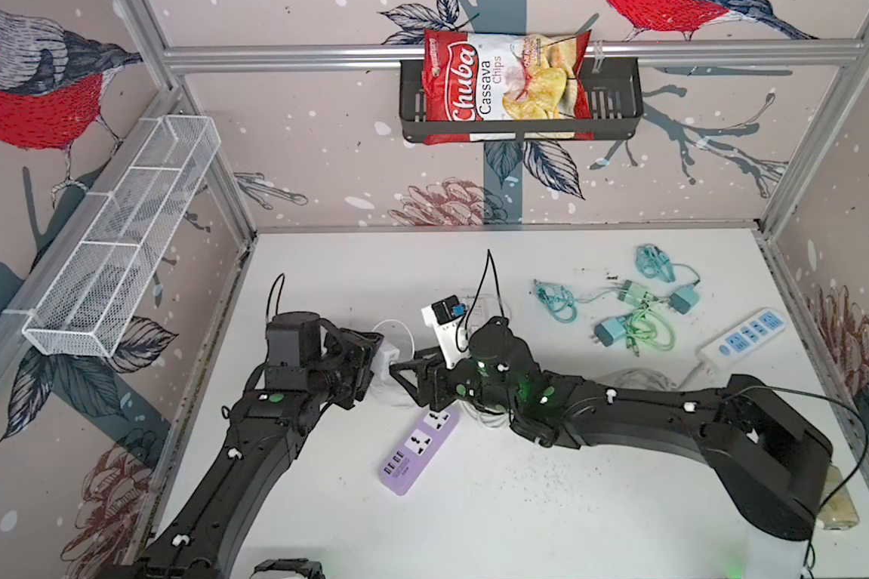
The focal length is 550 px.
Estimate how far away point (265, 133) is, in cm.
111.2
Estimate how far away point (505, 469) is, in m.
0.89
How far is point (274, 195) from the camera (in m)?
1.23
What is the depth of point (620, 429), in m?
0.59
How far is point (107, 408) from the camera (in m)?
0.83
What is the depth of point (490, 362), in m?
0.65
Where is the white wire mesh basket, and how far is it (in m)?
(96, 293), 0.730 m
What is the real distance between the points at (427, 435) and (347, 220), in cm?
58.7
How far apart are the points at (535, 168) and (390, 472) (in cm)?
69.1
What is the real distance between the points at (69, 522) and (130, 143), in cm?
56.4
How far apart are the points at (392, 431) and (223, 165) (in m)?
0.67
